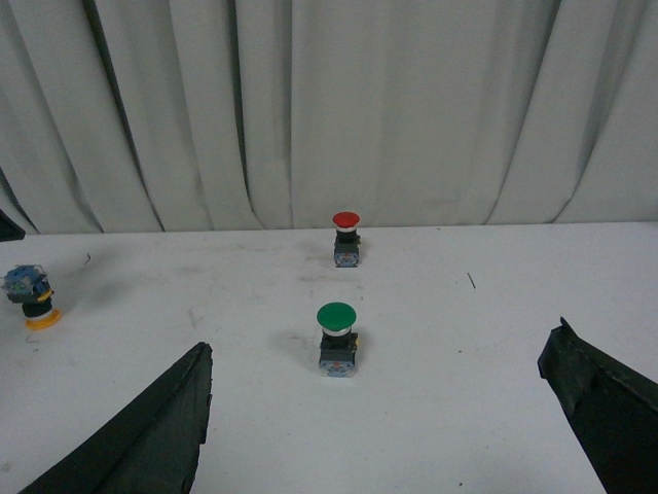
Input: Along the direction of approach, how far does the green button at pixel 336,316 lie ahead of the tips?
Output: 9.3 inches
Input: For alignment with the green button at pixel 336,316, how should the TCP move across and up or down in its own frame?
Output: 0.1 inches left, then 7.2 inches down
